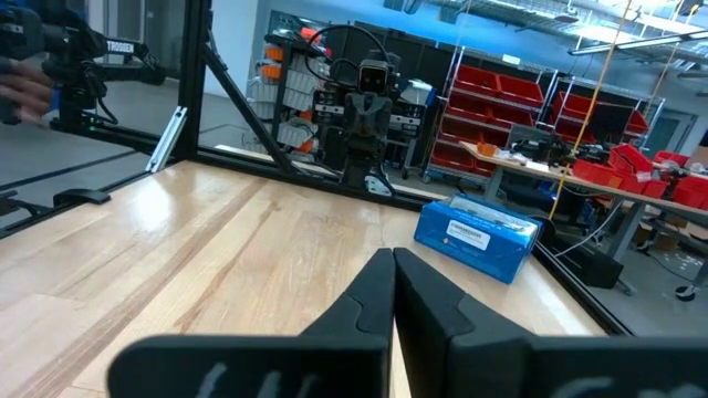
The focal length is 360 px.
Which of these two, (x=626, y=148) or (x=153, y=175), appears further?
(x=626, y=148)

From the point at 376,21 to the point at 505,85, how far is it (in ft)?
5.760

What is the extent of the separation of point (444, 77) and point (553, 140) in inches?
61.63

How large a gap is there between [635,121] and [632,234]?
1583 mm

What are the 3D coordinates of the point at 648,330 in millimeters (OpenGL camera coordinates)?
(1756, -766, -2091)

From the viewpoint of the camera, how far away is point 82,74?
0.678m

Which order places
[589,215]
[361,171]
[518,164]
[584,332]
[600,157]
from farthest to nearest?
[589,215] > [600,157] > [518,164] > [361,171] > [584,332]

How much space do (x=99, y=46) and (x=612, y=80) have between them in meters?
5.561

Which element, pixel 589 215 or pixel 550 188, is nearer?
pixel 550 188

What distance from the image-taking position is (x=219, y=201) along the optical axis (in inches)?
22.58

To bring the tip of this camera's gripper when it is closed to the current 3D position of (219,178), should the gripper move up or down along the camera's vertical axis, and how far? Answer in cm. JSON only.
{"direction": "up", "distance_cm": 6.0}

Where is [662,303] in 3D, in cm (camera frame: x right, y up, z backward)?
(218.7, -72.6, -249.4)

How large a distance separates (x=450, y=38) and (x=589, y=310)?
443.0cm

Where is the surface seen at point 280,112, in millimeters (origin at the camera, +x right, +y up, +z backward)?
(-511, 628, -2533)

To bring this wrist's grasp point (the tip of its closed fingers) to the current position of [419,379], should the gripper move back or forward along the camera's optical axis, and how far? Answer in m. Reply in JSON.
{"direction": "back", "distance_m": 0.034}

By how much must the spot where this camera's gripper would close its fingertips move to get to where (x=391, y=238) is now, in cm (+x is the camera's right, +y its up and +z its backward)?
(5.3, -4.4, -48.1)

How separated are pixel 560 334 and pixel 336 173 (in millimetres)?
521

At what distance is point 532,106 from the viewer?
11.909 ft

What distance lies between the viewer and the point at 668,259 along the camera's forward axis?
3.382 metres

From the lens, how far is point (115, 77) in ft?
2.460

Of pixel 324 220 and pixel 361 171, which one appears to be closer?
pixel 324 220

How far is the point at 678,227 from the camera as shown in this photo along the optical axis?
135.28 inches

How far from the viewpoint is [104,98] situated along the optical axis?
0.790 metres

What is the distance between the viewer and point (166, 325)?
0.305 m

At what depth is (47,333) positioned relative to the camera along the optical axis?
27.1cm

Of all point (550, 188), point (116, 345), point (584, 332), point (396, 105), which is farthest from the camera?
point (550, 188)

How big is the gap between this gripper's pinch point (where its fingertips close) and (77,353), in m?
0.278
